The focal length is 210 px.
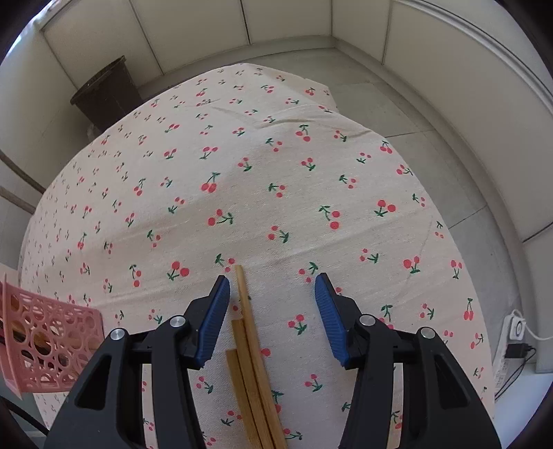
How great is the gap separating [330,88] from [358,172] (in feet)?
2.121

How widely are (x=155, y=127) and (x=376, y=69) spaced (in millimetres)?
860

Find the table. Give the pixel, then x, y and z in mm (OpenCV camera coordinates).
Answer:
(277, 193), at (3, -24, 147)

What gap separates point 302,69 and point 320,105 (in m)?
0.728

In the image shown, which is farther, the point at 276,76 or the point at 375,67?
the point at 375,67

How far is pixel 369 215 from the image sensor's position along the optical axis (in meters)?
0.136

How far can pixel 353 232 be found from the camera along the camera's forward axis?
0.133 metres

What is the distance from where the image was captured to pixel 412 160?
45.3cm

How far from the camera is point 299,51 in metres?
0.765

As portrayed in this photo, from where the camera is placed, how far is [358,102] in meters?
0.560

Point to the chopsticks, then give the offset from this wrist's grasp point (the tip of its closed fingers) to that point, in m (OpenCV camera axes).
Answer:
(254, 366), offset (-0.012, 0.044, -0.024)

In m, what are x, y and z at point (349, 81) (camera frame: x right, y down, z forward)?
(0.286, -0.548, 0.618)

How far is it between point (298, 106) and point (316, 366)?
0.675 ft

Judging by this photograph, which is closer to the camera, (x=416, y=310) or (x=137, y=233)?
(x=416, y=310)

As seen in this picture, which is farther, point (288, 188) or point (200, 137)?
point (200, 137)

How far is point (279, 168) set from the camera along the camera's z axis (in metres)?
0.153

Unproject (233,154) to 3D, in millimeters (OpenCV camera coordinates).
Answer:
(-31, -58, 159)

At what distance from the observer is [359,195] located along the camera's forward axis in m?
0.143

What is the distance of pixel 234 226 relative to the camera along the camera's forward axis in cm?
14.0
